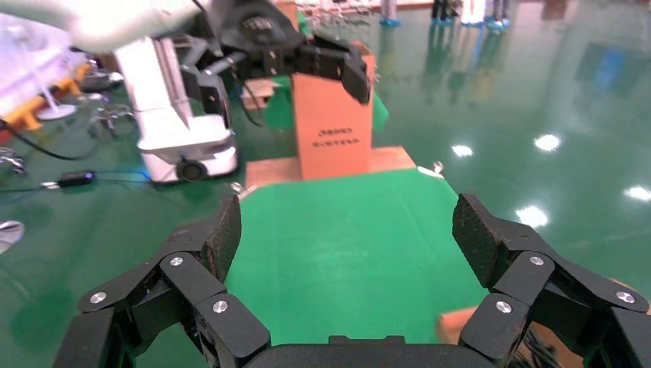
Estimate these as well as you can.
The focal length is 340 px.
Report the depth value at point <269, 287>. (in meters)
0.644 m
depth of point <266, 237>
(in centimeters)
75.9 cm
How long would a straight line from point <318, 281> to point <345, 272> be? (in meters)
0.057 m
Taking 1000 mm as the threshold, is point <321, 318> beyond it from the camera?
nope
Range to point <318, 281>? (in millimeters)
657 mm
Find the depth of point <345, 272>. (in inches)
26.5 in
